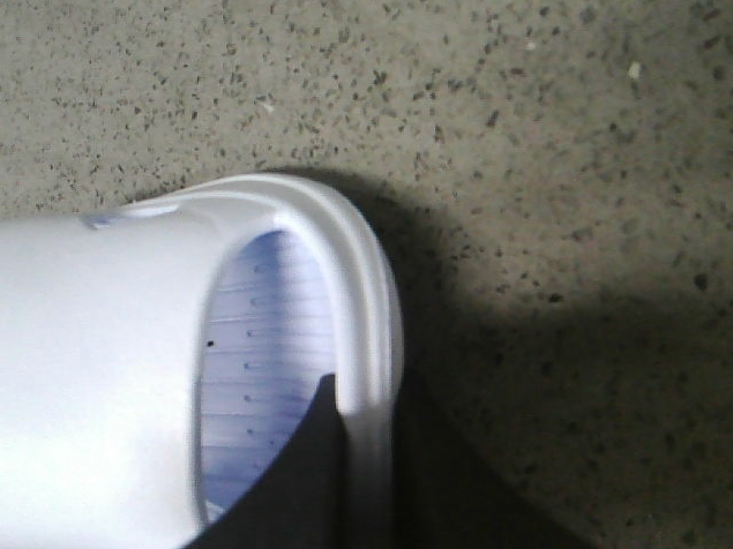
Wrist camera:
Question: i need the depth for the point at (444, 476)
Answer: approx. 76 millimetres

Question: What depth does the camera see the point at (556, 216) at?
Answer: approx. 118 millimetres

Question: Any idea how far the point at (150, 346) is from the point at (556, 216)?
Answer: approx. 91 millimetres

